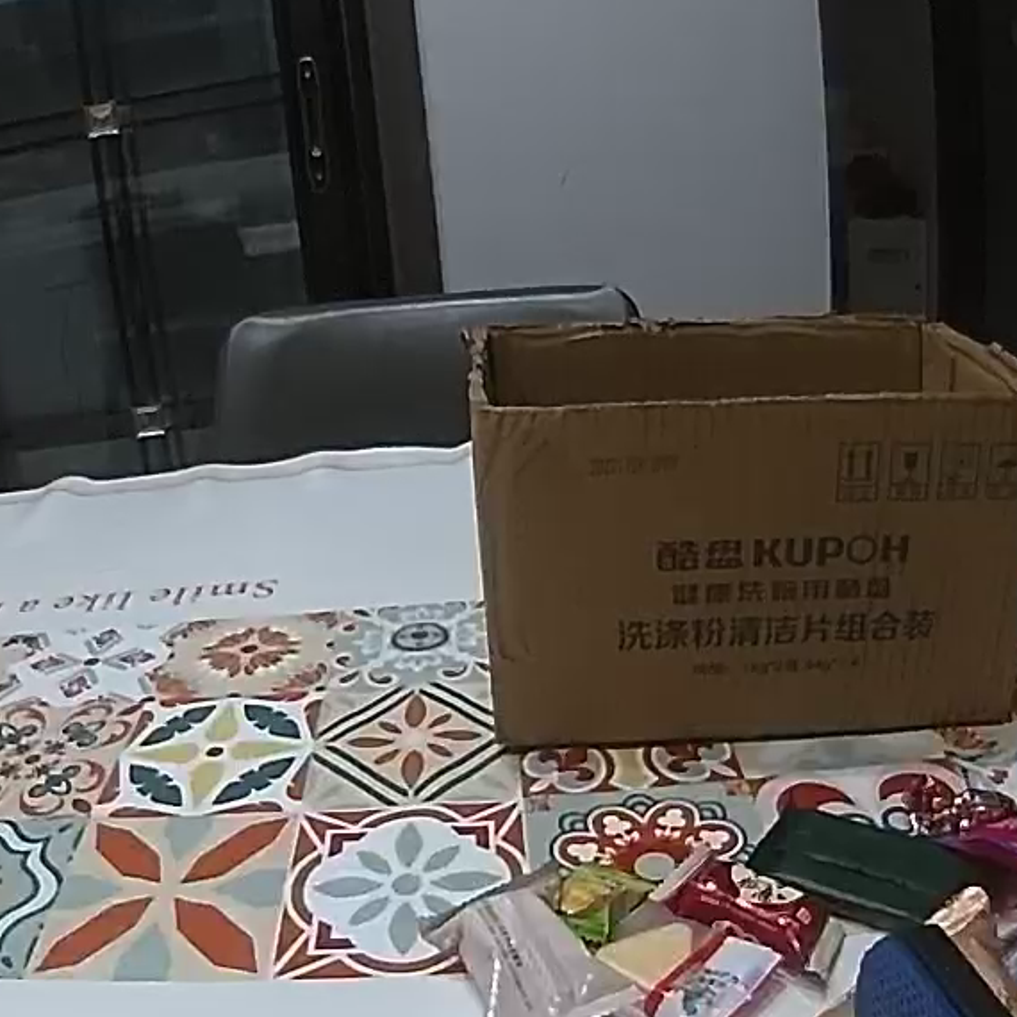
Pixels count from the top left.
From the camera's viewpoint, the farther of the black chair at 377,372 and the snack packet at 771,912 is the black chair.
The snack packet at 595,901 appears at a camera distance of 353 millimetres.
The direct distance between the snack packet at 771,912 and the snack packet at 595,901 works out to 59 millimetres.
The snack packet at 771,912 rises 21 millimetres from the table.
